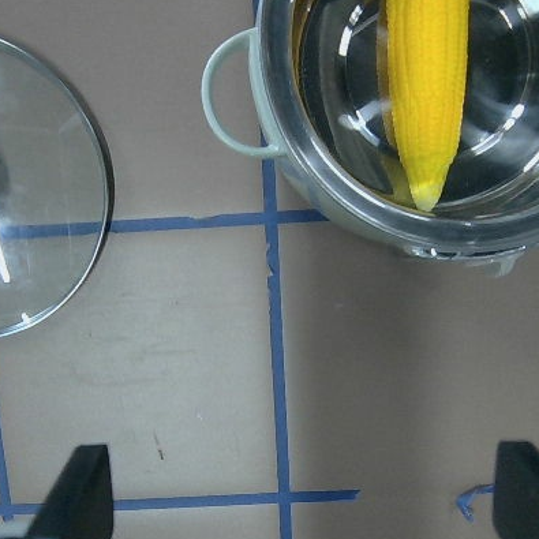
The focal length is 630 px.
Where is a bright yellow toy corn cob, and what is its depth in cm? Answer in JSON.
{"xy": [427, 11], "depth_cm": 32.1}
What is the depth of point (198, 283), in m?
0.498
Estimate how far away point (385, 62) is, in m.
0.361
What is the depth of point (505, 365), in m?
0.503
